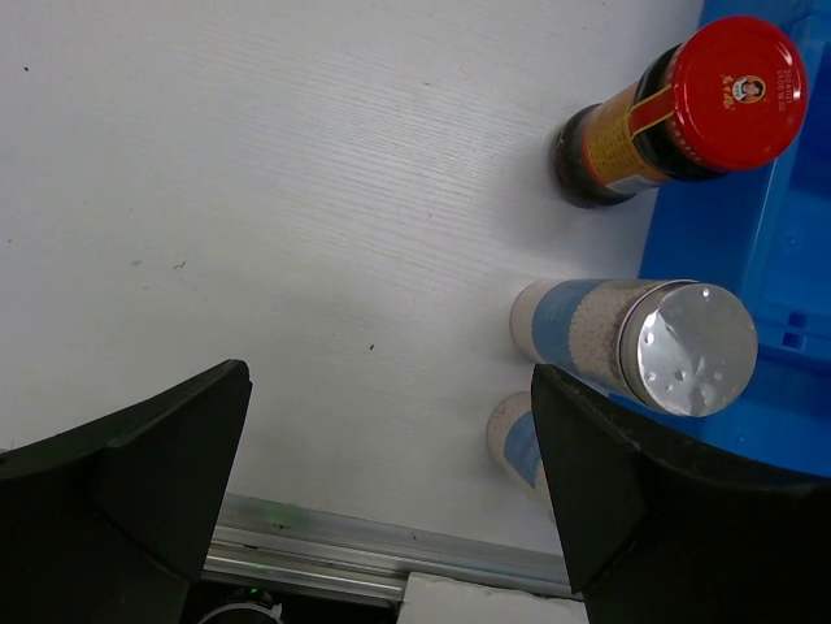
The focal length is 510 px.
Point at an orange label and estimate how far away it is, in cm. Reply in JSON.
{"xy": [613, 159], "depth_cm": 27.4}
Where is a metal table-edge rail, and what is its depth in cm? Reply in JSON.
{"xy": [266, 542], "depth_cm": 34.9}
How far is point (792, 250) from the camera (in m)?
0.374
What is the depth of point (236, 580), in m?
0.340
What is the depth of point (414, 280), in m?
0.342
